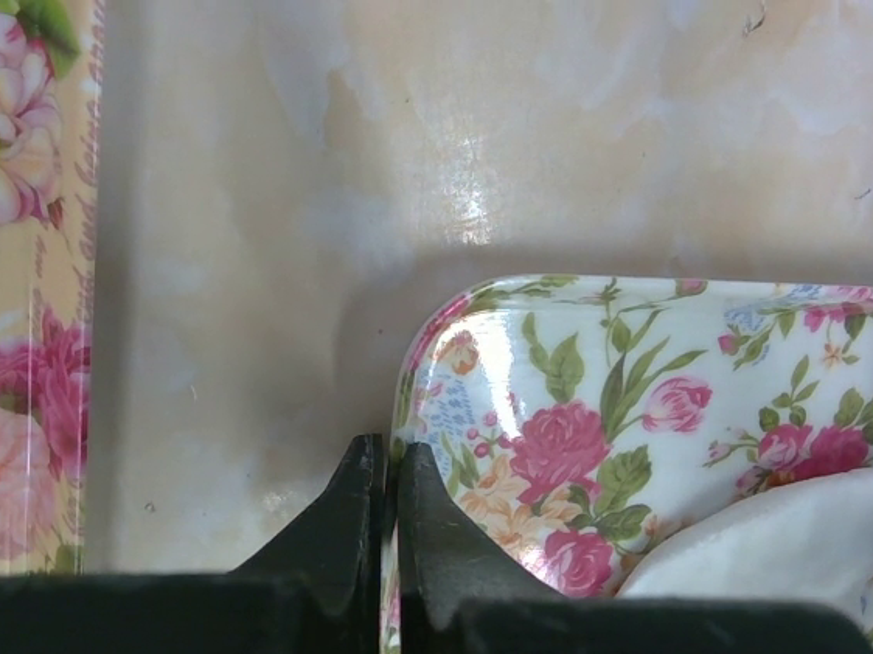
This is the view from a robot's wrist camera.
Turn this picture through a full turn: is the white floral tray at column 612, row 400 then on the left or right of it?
right
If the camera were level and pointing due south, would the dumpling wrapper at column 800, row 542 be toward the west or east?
west
